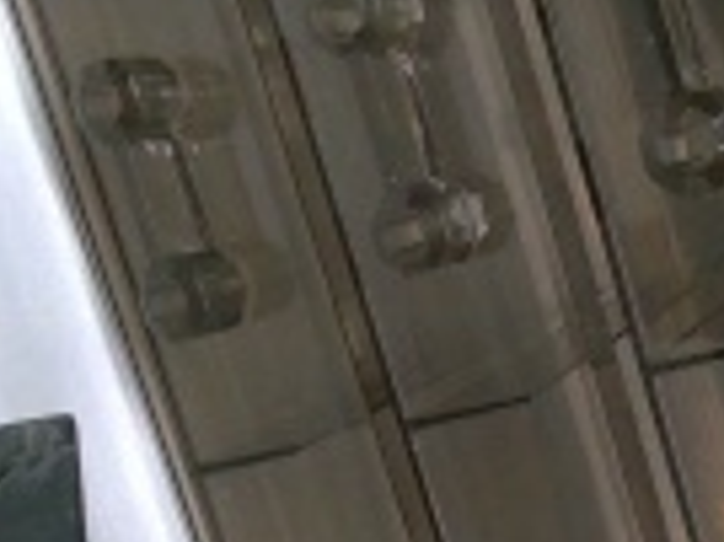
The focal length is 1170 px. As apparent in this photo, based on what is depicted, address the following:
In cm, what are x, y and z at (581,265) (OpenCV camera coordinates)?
(2.6, -0.1, 13.4)

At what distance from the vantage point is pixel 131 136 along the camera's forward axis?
15.1cm

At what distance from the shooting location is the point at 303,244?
150 millimetres

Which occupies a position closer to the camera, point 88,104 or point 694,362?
point 694,362

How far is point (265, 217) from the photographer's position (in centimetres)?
15.2

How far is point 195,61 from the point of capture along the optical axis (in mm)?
153

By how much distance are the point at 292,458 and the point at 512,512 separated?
0.031 metres

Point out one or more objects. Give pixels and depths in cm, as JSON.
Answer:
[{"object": "drawer box", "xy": [544, 372], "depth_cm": 13.8}]

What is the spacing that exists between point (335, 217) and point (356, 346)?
0.65 inches

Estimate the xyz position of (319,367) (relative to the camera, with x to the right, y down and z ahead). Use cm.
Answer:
(-0.5, 1.3, 15.3)

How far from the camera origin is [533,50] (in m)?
0.132

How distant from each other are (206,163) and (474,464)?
0.168 feet

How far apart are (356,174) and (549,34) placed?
0.029 metres

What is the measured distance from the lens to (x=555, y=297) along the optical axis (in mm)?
136

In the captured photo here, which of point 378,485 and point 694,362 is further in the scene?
point 378,485

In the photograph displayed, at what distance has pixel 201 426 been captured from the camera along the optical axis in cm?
16.4

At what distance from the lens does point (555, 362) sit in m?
0.138
